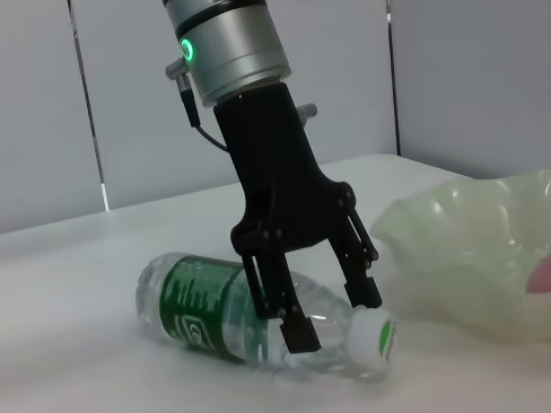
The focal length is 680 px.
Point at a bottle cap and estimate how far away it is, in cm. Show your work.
Pixel: (372, 332)
Opposite edges: (365, 367), (376, 309)
Apparent size = sqrt((376 - 365)^2 + (367 - 309)^2) = 59 px
Physical size ≈ 3.4 cm
Depth = focal length * physical size / apparent size = 680 * 3.4 / 59 = 39.2 cm
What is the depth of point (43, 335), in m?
0.529
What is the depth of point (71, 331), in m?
0.529
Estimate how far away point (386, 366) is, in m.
0.391
